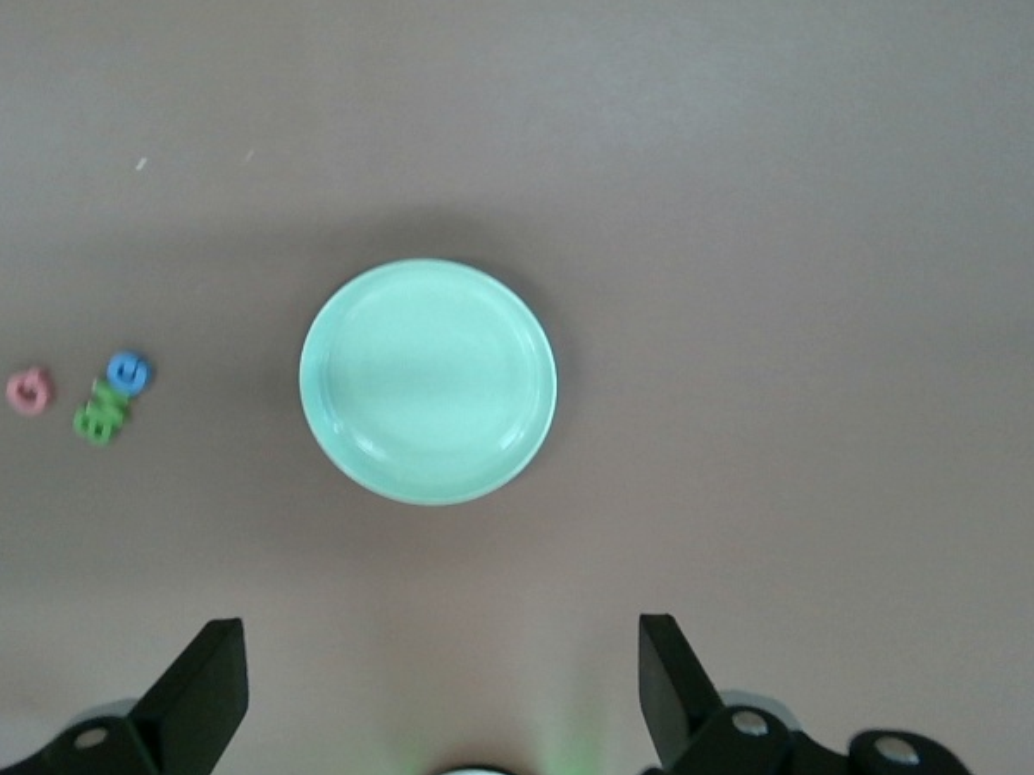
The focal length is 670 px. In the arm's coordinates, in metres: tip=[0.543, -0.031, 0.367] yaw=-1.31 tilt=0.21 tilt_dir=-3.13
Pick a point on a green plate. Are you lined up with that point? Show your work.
Green plate: at (426, 365)
Going straight down, the gripper lands at: (492, 310)
Gap right in the image ~ -0.053 m
Gap up in the image ~ -0.045 m
Image right, in the arm's axes = (cos(yaw), sin(yaw)) = (cos(-1.31), sin(-1.31)) = (0.258, -0.966)
Image up, in the arm's axes = (-sin(yaw), cos(yaw)) = (0.966, 0.258)
Move = gap right * image right + gap up * image up = -0.053 * (0.258, -0.966) + (-0.045) * (0.966, 0.258) = (-0.057, 0.040) m
New position = tip + move = (0.543, -0.031) + (-0.057, 0.040) = (0.486, 0.009) m
Length of the move = sqrt((-0.057)**2 + 0.040**2) = 0.070 m
Lined up (within 0.02 m)? 0.070 >= 0.02, so no
